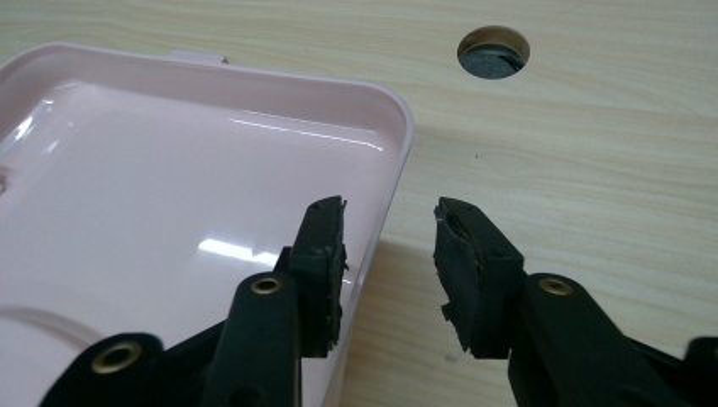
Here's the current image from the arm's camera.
The estimated depth of the spot at (691, 278) from the camera is 18.8 centimetres.
Between the spot at (407, 241) and the spot at (519, 48), the distance is 16.6 centimetres.
Of the spot at (698, 160) and the spot at (519, 48), the one sitting further away is the spot at (519, 48).
The camera is separated from the spot at (49, 61) by 19.6 centimetres.
Between the spot at (407, 241) and the spot at (539, 377), the one that comes first in depth is the spot at (539, 377).
Measured point to point, the spot at (171, 165) and the spot at (691, 278) are 27.2 centimetres apart.
The spot at (698, 160) and the spot at (49, 61) sit about 36.3 centimetres from each other.
The depth of the spot at (171, 165) is 18.7 centimetres.
